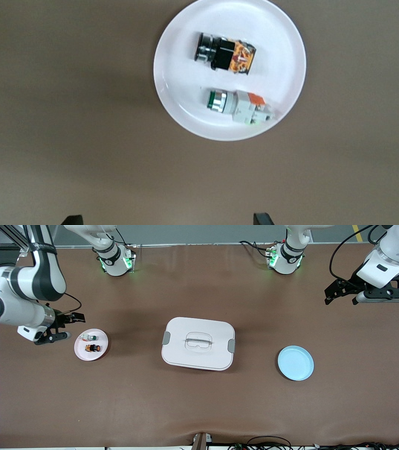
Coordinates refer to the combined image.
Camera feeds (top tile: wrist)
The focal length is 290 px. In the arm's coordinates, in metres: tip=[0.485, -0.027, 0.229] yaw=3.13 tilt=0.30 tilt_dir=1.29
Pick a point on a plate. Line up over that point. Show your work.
Plate: at (282, 39)
Spot straight below the gripper: (191, 90)
Offset right in the image ≈ 0.109 m
Offset up in the image ≈ 0.067 m
Image right, in the arm's axes = (cos(yaw), sin(yaw)) = (cos(3.13), sin(3.13)) = (-1.000, 0.012)
Image up, in the arm's axes = (-sin(yaw), cos(yaw)) = (-0.012, -1.000)
Move = offset right · image right + offset up · image up = 0.109 · (-1.000, 0.012) + 0.067 · (-0.012, -1.000) = (-0.110, -0.066) m
New position = tip + move = (0.485, -0.027) + (-0.110, -0.066) = (0.375, -0.093) m
Length of the move = √((-0.110)² + (-0.066)²) = 0.128 m
Already lined up (within 0.02 m)? 0.128 ≥ 0.02, so no
